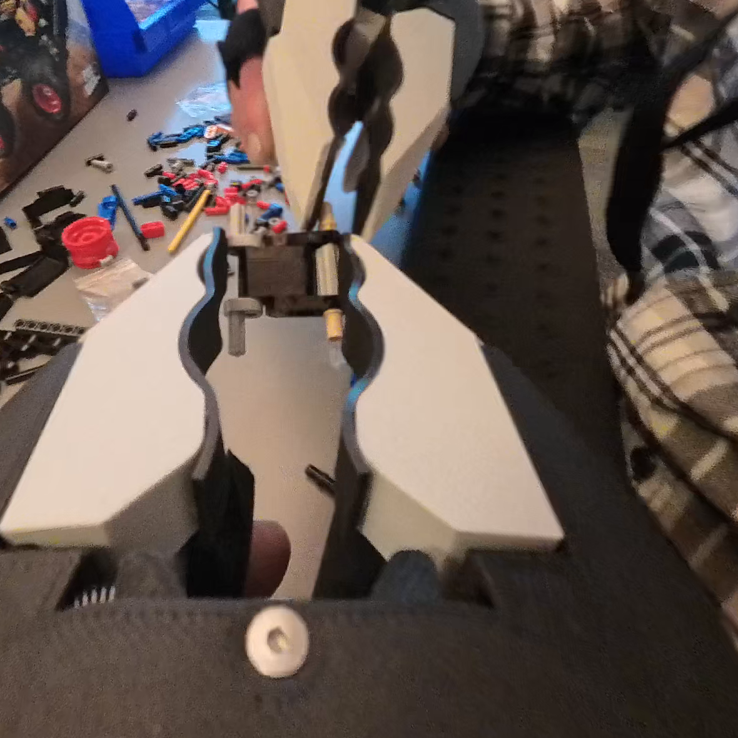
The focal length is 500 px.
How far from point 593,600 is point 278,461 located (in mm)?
170

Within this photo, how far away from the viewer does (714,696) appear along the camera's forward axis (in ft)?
0.200

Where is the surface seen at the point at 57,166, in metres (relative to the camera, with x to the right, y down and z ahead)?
(-0.271, -0.175, 0.375)

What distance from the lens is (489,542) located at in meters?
0.070

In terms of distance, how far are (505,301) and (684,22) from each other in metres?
0.165

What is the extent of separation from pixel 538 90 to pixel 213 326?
1.104 ft

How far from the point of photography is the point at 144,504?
65 mm

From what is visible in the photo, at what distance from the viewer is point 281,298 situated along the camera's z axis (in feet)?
0.468

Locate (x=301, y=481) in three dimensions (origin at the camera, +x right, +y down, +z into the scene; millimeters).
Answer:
(-31, 45, 219)

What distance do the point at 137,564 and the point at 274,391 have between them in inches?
7.39

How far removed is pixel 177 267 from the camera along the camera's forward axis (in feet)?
0.352

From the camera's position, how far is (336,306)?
0.481ft

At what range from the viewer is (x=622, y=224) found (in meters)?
0.257

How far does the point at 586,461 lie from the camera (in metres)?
0.081

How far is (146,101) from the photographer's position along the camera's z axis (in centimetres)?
45.7

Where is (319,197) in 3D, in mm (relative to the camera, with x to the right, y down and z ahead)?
(-16, -54, 149)
